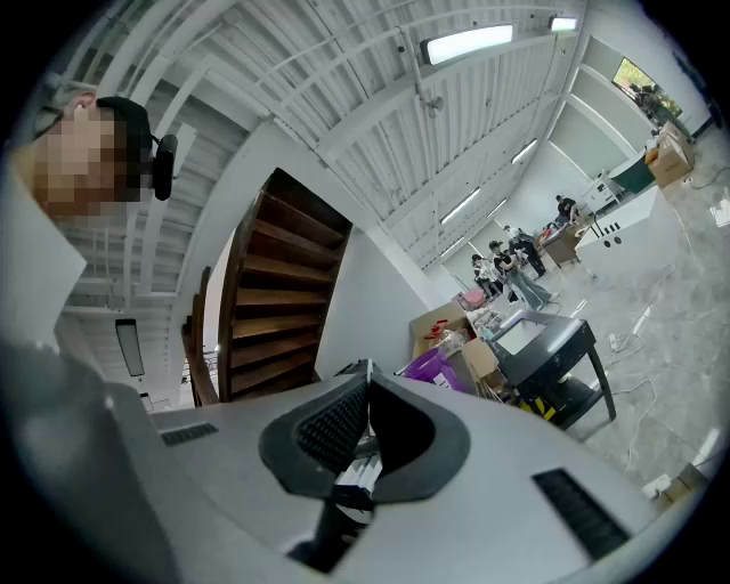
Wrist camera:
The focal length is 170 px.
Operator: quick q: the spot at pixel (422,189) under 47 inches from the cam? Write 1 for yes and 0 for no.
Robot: 0
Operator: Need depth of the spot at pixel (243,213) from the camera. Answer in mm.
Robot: about 1009 millimeters
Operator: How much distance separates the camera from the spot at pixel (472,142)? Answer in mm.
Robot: about 2130 millimeters
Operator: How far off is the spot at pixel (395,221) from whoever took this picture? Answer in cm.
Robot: about 263.2 centimeters
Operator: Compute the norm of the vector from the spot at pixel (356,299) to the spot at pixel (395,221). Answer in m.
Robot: about 1.436 meters
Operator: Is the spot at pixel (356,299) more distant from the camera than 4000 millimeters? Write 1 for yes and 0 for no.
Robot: 0
